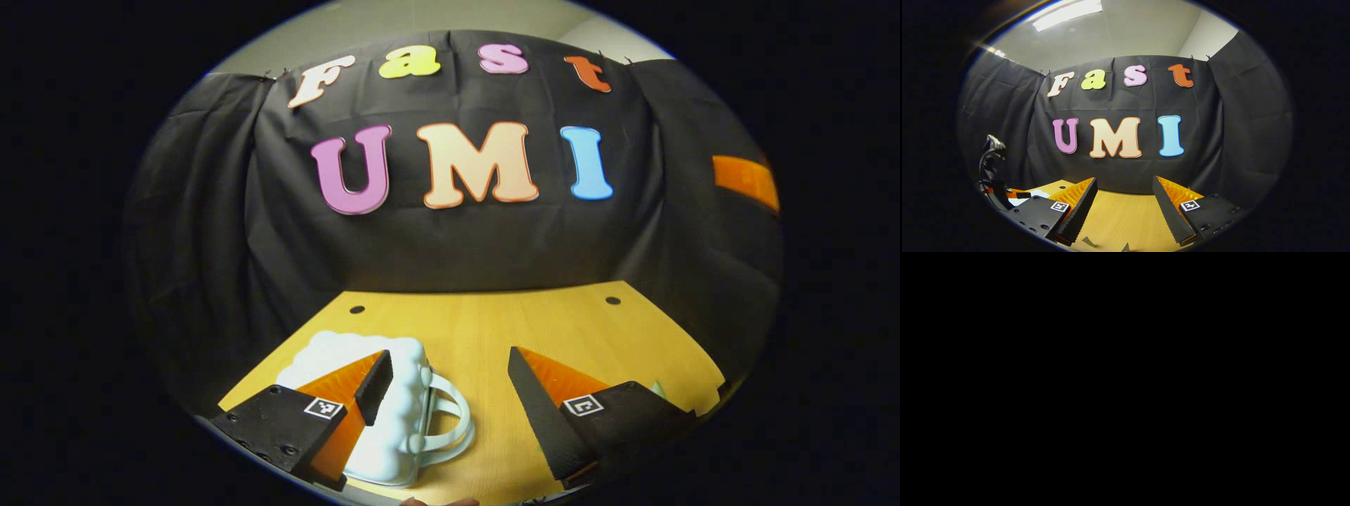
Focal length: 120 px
> what's the real distance the spot at (1189, 158) to the spot at (1182, 148)
[centimetres]
11.1 cm
> The spot at (1189, 158) and the spot at (1054, 104): which is further from the camera?
the spot at (1054, 104)
> What distance is the spot at (1184, 184) from the camera at (centimetres)?
67.1 cm
> The spot at (1054, 104) and the spot at (1139, 117): distance (centimetres)?
80.5 cm
